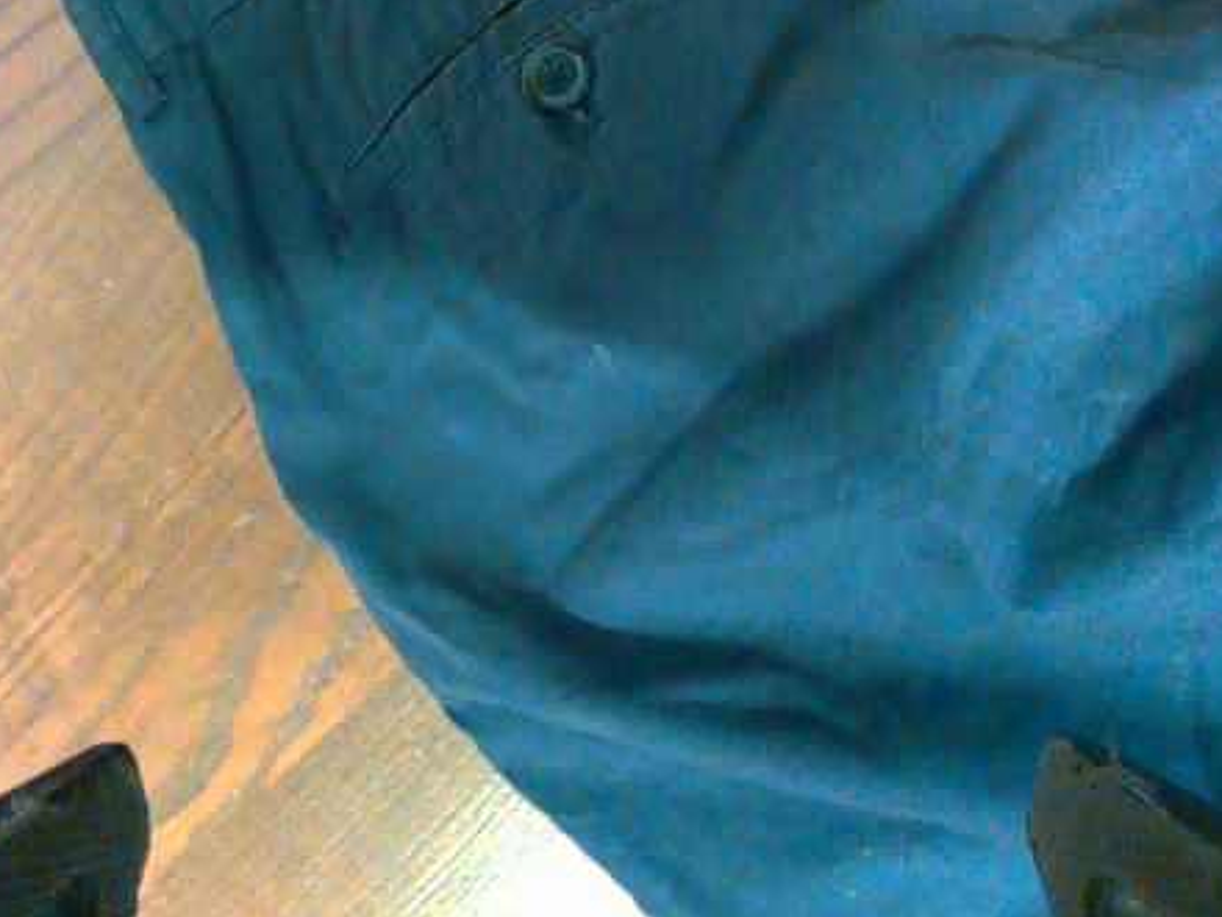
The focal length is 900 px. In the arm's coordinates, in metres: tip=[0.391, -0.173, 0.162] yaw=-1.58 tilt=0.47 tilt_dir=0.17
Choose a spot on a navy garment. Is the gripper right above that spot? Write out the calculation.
Navy garment: at (856, 337)
Spot straight below the gripper: (628, 650)
Error right in the picture: about 0.046 m
Error up in the picture: about 0.067 m
Picture right, in the arm's axes = (cos(yaw), sin(yaw)) = (cos(-1.58), sin(-1.58)) = (-0.009, -1.000)
Picture up, in the arm's axes = (-sin(yaw), cos(yaw)) = (1.000, -0.009)
Move = error right * picture right + error up * picture up = 0.046 * (-0.009, -1.000) + 0.067 * (1.000, -0.009) = (0.067, -0.047) m
Goal = tip + move = (0.391, -0.173) + (0.067, -0.047) = (0.458, -0.220) m
Length of the move = sqrt(0.067^2 + (-0.047)^2) = 0.082 m
Lined up (within 0.02 m)? 0.082 >= 0.02, so no
